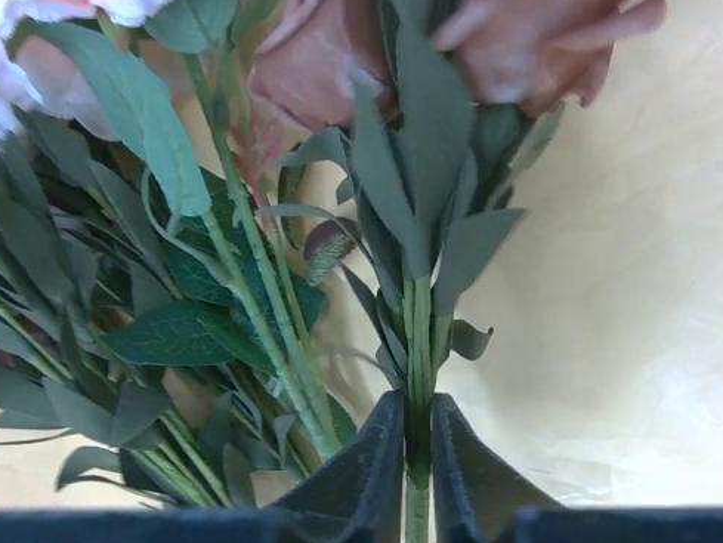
Tell me if the tool tip is pointed at the rust rose at (x=533, y=34) with no more than 4.6 cm of miss. Yes or no? -> No.
Would a 11 cm advance of the TCP along its approach vector fall short of the rust rose at (x=533, y=34)? Yes or no? -> No.
